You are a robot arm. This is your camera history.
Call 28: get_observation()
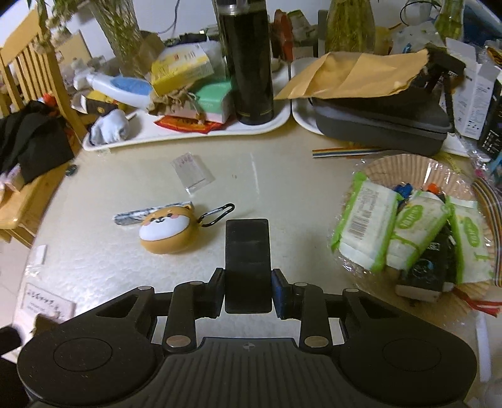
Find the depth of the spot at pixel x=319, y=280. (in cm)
I'd estimate 23.1cm.
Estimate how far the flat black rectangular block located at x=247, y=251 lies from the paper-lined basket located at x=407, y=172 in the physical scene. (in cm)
It's about 25.7cm.
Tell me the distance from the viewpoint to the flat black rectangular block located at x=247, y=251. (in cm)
Approximately 14.6cm.
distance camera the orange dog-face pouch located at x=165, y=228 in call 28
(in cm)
23.5cm, roughly.
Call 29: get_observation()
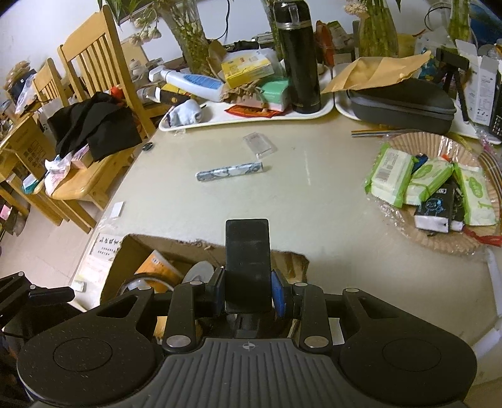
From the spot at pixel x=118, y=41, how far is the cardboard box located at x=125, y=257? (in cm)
76.7cm or so.
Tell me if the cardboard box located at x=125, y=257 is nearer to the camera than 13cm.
No.
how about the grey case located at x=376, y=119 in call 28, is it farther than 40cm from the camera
No.
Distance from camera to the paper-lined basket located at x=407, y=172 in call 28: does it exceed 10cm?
Yes.
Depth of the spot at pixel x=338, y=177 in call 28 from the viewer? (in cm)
The camera is 29.3cm from the spot at pixel x=338, y=177 in call 28.
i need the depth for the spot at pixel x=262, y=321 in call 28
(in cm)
21.8cm.
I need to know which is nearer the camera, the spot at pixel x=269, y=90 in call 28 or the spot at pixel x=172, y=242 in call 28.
The spot at pixel x=172, y=242 in call 28 is the nearer one.
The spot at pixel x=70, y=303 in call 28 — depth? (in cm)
The spot at pixel x=70, y=303 in call 28 sits about 24.4cm away.
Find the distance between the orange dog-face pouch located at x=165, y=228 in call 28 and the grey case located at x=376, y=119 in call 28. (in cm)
roughly 27.7cm
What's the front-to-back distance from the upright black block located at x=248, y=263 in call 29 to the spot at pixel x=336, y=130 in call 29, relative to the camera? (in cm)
Approximately 25.6cm.
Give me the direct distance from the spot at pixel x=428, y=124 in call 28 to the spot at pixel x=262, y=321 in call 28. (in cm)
I get 30.9cm.
